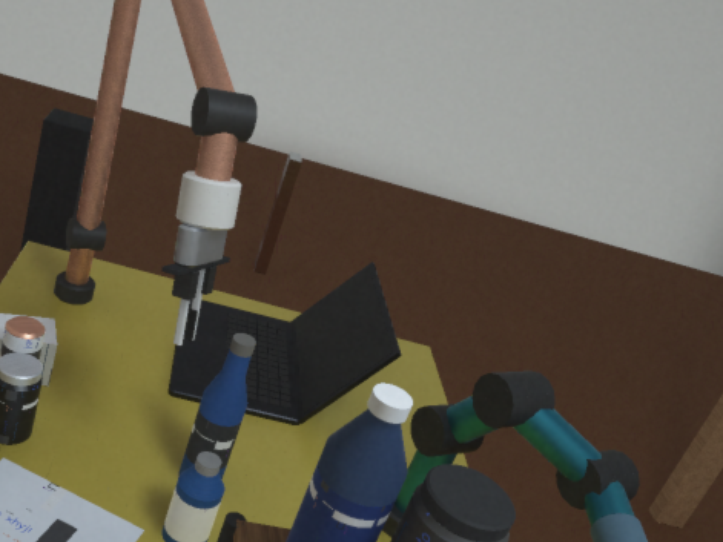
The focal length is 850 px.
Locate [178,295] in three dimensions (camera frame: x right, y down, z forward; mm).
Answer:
(-207, 28, 942)

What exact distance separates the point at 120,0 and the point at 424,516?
97.6cm

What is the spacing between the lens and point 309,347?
149.0 centimetres

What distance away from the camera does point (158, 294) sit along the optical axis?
5.120 feet

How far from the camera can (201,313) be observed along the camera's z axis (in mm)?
1526

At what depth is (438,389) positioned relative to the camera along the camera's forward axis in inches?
63.20

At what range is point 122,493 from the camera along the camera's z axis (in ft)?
3.501

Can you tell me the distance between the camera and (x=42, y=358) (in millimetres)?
1178

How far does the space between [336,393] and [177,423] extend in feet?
0.828

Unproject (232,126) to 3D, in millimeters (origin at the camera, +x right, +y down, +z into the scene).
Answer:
(-140, -156, 908)

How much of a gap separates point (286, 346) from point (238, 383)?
45.5 cm

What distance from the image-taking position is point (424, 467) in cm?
115.3

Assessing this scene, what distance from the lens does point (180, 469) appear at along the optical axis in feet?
3.729

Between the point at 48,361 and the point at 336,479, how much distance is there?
2.359ft
